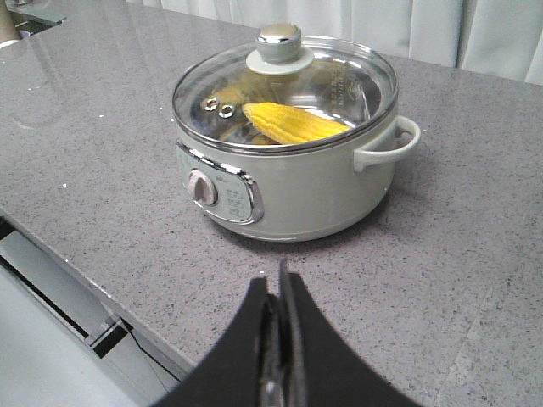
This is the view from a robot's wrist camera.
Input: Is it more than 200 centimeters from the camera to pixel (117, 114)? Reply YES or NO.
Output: NO
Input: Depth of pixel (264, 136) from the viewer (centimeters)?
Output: 49.6 centimeters
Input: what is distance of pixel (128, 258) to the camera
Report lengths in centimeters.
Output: 47.0 centimeters
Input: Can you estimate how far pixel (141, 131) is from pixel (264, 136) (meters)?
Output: 0.264 meters
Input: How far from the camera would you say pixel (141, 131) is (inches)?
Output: 26.3 inches
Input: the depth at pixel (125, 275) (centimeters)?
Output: 45.2 centimeters
